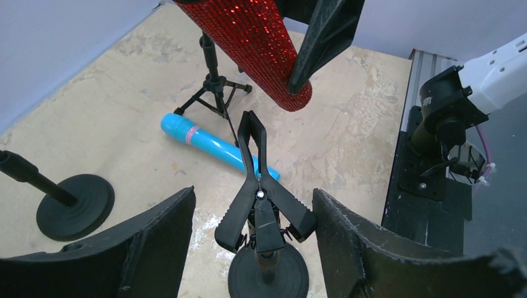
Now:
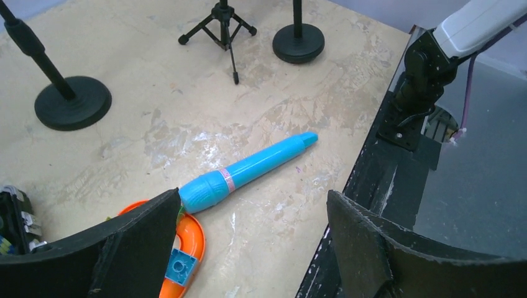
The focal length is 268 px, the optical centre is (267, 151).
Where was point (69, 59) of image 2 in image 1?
[67, 155]
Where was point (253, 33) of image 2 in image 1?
[248, 91]
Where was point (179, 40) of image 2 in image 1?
[175, 113]
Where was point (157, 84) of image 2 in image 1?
[158, 168]
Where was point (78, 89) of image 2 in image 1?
[78, 192]
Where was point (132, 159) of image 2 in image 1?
hidden
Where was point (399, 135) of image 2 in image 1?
[424, 185]
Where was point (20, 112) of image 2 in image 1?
[22, 226]
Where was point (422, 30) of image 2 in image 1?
[423, 53]
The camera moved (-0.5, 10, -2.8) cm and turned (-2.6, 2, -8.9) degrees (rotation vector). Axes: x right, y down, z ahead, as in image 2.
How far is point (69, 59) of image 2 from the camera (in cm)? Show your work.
In image 1: (67, 155)
Lens distortion: small
Corrected for the turn = (67, 155) rotated by (2.6, -2, 8.9) degrees = (54, 110)
Shift in y = 110 - 59 = 51 px
Pixels from centre = 110 - 151 = -41 px
Depth = (focal length · move down - pixels from centre · move ahead) / shift = (268 · 10 - (-41) · (-2.8)) / 51 = (2680 - 114.8) / 51 = 2565.2 / 51 = 50.3 cm
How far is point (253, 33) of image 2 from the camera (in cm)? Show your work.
In image 1: (248, 91)
Lens distortion: small
Corrected for the turn = (248, 91) rotated by (2.6, -2, 8.9) degrees = (249, 75)
Shift in y = 75 - 33 = 42 px
Pixels from centre = 75 - 151 = -76 px
Depth = (focal length · move down - pixels from centre · move ahead) / shift = (268 · 10 - (-76) · (-2.8)) / 42 = (2680 - 212.8) / 42 = 2467.2 / 42 = 58.7 cm
